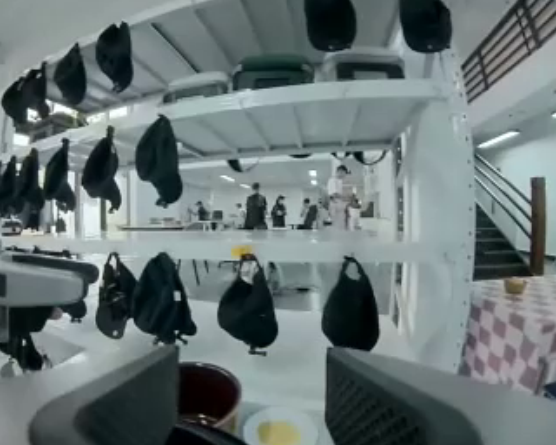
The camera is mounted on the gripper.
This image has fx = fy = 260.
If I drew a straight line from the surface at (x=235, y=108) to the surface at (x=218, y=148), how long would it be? 57.5 centimetres
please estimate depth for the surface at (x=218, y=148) 123.7 centimetres
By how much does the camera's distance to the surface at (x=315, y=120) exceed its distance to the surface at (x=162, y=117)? 15.4 centimetres
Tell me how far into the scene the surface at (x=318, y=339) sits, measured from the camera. 96.2 centimetres
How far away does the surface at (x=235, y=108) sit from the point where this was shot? 69.1 centimetres
